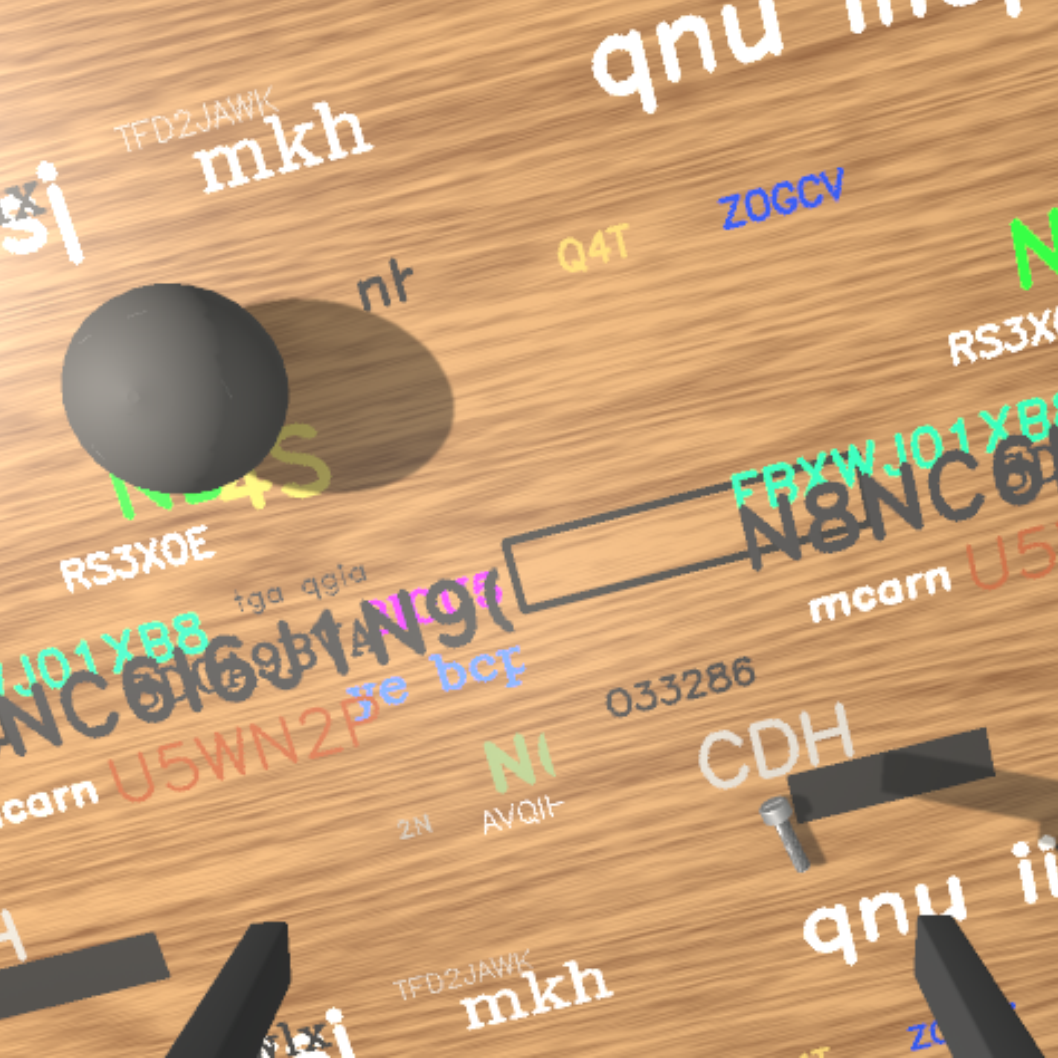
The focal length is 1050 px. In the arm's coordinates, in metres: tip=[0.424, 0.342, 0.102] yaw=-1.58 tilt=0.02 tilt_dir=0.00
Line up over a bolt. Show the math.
Bolt: pixel (777, 818)
Where the gripper would land: (603, 693)
Offset right in the image ~ 0.043 m
Offset up in the image ~ -0.030 m
Image right, in the arm's axes = (cos(yaw), sin(yaw)) = (cos(-1.58), sin(-1.58)) = (-0.009, -1.000)
Image up, in the arm's axes = (-sin(yaw), cos(yaw)) = (1.000, -0.009)
Move = offset right * image right + offset up * image up = 0.043 * (-0.009, -1.000) + (-0.030) * (1.000, -0.009) = (-0.030, -0.043) m
Goal = tip + move = (0.424, 0.342) + (-0.030, -0.043) = (0.394, 0.299) m
Length of the move = sqrt((-0.030)**2 + (-0.043)**2) = 0.052 m
Lined up already (within 0.02 m)? 0.052 >= 0.02, so no
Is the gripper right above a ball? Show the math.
Ball: pixel (175, 389)
Where the gripper would land: (603, 693)
Offset right in the image ~ -0.083 m
Offset up in the image ~ 0.077 m
Image right, in the arm's axes = (cos(yaw), sin(yaw)) = (cos(-1.58), sin(-1.58)) = (-0.009, -1.000)
Image up, in the arm's axes = (-sin(yaw), cos(yaw)) = (1.000, -0.009)
Move = offset right * image right + offset up * image up = -0.083 * (-0.009, -1.000) + 0.077 * (1.000, -0.009) = (0.078, 0.082) m
Goal = tip + move = (0.424, 0.342) + (0.078, 0.082) = (0.502, 0.424) m
Length of the move = sqrt(0.078**2 + 0.082**2) = 0.113 m
Lined up (within 0.02 m)? 0.113 >= 0.02, so no
